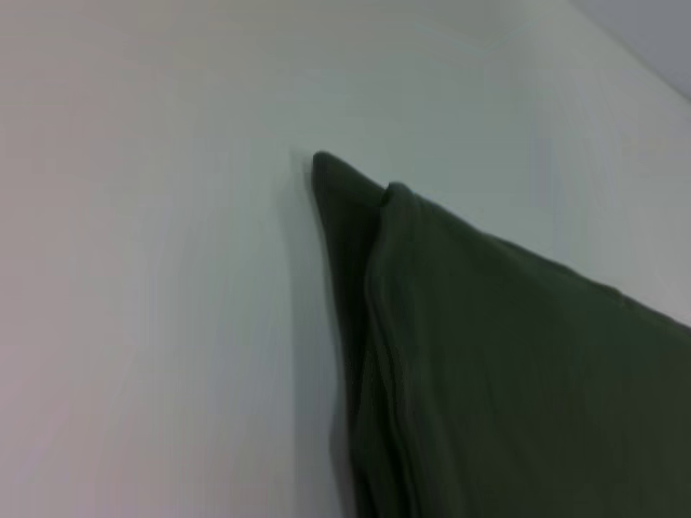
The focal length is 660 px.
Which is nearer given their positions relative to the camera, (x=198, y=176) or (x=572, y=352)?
(x=198, y=176)

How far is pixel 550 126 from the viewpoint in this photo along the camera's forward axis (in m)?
0.56

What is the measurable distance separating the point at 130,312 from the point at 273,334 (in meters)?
0.05

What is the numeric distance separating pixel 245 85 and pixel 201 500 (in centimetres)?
19.9

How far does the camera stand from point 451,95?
463 mm

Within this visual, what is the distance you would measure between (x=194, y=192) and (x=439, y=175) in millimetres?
176

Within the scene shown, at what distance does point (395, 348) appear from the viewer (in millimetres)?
266

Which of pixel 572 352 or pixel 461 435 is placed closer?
pixel 461 435

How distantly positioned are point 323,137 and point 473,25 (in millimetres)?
318

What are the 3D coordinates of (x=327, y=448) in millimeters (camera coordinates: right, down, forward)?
(-4, 63, 223)

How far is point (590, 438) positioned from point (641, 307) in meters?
0.17

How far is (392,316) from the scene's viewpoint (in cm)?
27.6

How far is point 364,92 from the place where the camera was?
15.16 inches

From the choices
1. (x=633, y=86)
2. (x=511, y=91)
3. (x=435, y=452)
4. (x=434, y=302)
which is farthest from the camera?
(x=633, y=86)

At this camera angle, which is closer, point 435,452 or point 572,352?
point 435,452

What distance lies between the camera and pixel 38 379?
177mm

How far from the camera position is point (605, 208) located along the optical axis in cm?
52.6

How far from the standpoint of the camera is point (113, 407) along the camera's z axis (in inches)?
7.31

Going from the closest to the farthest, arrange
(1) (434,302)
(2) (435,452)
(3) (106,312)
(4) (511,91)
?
(3) (106,312) → (2) (435,452) → (1) (434,302) → (4) (511,91)

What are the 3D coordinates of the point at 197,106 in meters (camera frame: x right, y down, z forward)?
(-0.061, -0.067, 0.284)

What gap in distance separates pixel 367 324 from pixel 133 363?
0.10m

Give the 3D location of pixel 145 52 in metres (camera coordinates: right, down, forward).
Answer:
(-0.082, -0.090, 0.283)

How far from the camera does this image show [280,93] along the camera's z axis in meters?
0.33
